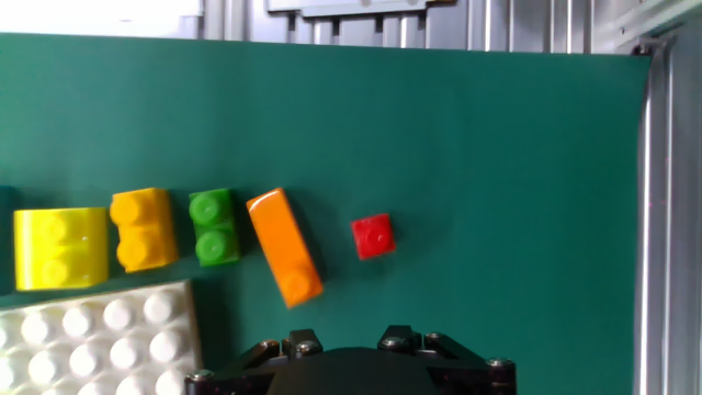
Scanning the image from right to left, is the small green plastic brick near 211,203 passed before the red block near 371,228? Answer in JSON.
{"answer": "no"}
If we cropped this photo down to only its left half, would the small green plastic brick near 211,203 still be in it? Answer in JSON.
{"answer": "yes"}
